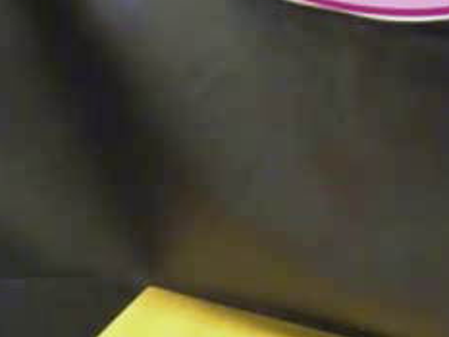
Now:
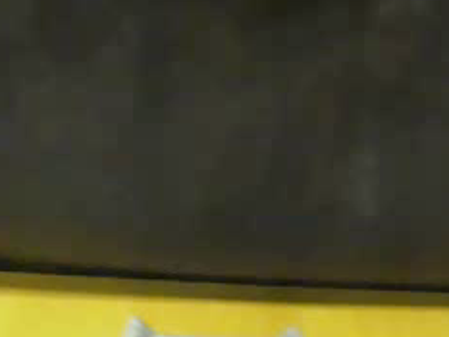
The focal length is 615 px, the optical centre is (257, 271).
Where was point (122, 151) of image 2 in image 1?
out of view
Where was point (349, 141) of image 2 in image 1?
out of view
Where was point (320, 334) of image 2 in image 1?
out of view
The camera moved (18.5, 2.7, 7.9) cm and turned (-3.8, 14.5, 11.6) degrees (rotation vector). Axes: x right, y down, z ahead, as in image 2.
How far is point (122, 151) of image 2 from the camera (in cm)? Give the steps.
Match in image 1: out of view, so can't triangulate
Estimated depth ≈ 43.8 cm
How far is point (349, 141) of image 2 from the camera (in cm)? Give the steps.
Match in image 1: out of view, so can't triangulate
Estimated depth ≈ 46.2 cm
